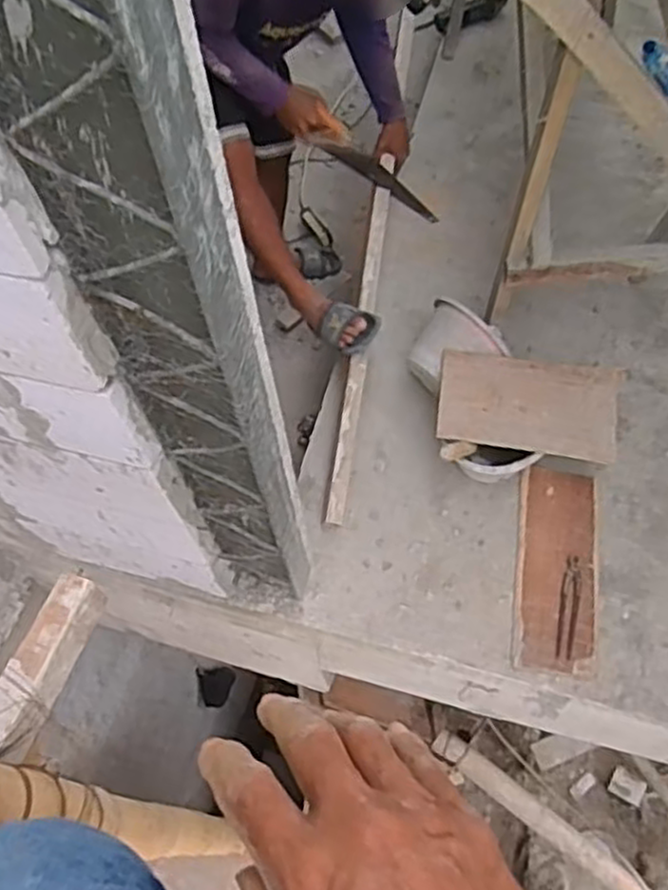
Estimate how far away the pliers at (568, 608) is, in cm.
157.7
